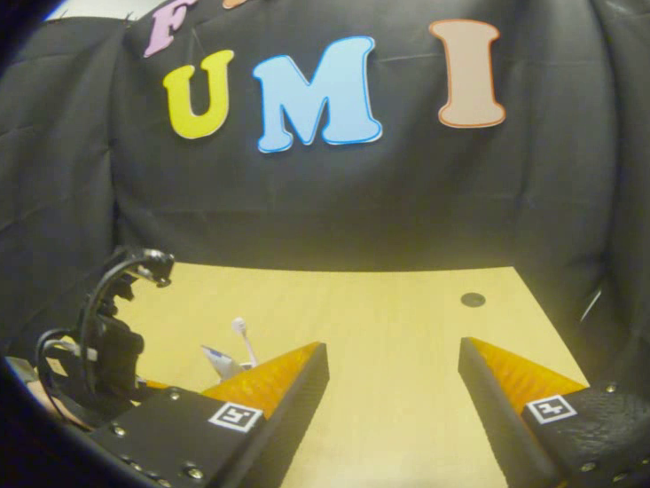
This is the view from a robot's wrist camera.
Input: 110 cm — is the desk seen at 388,314 closer than that to the camera? (Y/N)
Output: Y.
Input: 90 cm: is point 559,179 farther than that from the camera? (Y/N)
Output: N.
Input: So is point 276,353 further from the camera than 20 cm, would you say? (Y/N)
Output: Y.
Input: Which is farther away in this picture, point 312,310 or point 292,164? Answer in a sentence.
Output: Between point 312,310 and point 292,164, the greater distance from the camera belongs to point 292,164.
Input: Tell me how far it is between point 312,310 and the desk seen at 388,314. Answer in a sentence.
Output: As the crow flies, point 312,310 to the desk seen at 388,314 is 16.0 cm.
Input: Under 80 cm from the camera, point 187,326? (Y/N)
Output: Y.
